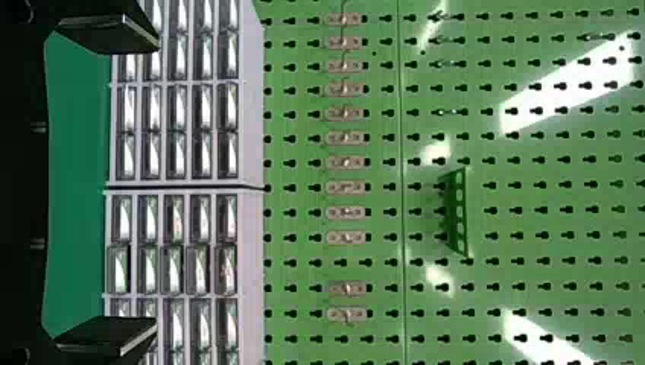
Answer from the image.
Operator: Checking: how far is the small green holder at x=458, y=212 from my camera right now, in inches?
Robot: Approximately 23.8 in
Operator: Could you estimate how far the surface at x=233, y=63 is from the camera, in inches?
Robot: Approximately 20.4 in
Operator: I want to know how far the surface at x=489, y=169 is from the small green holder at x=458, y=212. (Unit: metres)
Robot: Approximately 0.121 m
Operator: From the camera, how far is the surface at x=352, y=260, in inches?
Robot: Approximately 25.5 in
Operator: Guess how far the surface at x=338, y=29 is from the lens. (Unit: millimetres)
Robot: Approximately 677 mm
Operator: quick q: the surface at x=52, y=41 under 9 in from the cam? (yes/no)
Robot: No
